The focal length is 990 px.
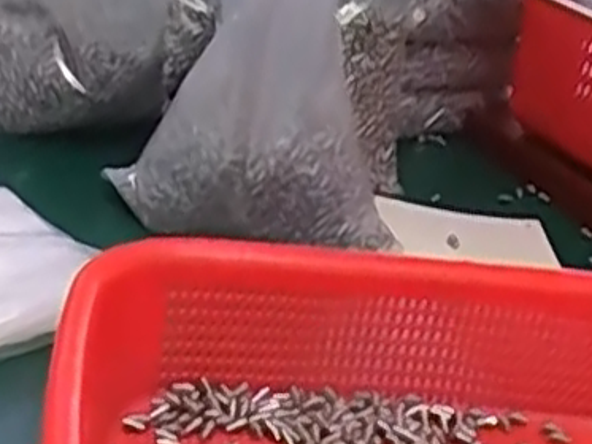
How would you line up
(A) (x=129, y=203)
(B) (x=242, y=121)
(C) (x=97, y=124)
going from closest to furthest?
(B) (x=242, y=121) → (A) (x=129, y=203) → (C) (x=97, y=124)

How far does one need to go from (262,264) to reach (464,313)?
0.091 meters

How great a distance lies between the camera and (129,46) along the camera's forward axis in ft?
1.928

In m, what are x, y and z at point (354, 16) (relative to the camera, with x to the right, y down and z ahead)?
(0.034, -0.120, 0.590)

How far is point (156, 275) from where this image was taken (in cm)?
39.6

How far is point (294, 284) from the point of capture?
417 mm

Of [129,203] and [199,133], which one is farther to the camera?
[129,203]

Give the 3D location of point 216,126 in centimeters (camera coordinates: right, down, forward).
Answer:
(-4.0, -4.8, 49.8)

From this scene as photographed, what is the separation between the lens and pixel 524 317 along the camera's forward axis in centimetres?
43.4

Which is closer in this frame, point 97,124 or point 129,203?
point 129,203

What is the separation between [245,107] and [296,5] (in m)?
0.054

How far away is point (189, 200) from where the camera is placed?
1.734 feet

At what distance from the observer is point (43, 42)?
598mm

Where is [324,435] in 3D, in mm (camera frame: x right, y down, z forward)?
(12, 89, 409)

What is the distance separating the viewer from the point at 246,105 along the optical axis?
0.479 m

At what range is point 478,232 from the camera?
25.01 inches

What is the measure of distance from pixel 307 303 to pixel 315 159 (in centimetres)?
11.8

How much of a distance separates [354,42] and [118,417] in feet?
0.953

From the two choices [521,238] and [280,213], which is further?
[521,238]

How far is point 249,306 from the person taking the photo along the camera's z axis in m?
0.417

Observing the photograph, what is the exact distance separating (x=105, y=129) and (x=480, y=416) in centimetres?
32.3

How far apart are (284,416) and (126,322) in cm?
8.0

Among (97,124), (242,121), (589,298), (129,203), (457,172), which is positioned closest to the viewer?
(589,298)
